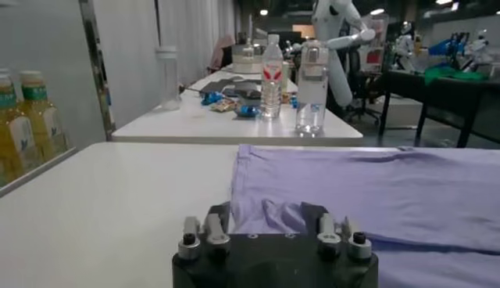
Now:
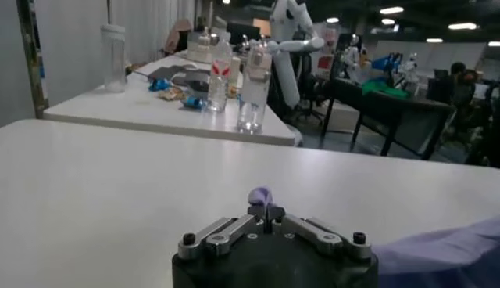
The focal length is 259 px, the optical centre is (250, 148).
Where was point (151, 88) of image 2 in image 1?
[203, 103]
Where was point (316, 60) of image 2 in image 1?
[365, 55]
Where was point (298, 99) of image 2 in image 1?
[350, 97]
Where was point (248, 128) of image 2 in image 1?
[308, 131]
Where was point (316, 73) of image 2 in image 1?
[366, 69]
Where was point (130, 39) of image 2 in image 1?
[179, 62]
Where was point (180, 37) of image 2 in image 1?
[224, 54]
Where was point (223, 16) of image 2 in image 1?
[263, 27]
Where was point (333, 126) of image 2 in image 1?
[391, 123]
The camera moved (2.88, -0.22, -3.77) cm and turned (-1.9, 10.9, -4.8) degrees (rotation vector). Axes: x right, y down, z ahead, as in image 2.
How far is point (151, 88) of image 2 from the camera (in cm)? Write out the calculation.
Match in image 1: (203, 103)
Lens distortion: small
Corrected for the turn = (203, 103) rotated by (1.9, -10.9, 4.8) degrees = (154, 85)
Disparity in x = 154 − 151 = 3 px, too small to triangulate
Depth ≈ 89.5 cm
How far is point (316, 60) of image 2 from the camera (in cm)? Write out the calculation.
Match in image 1: (365, 55)
Lens distortion: small
Corrected for the turn = (365, 55) rotated by (1.9, -10.9, 4.8) degrees = (318, 59)
Disparity in x = 318 − 316 = 2 px, too small to triangulate
Depth ≈ 514.5 cm
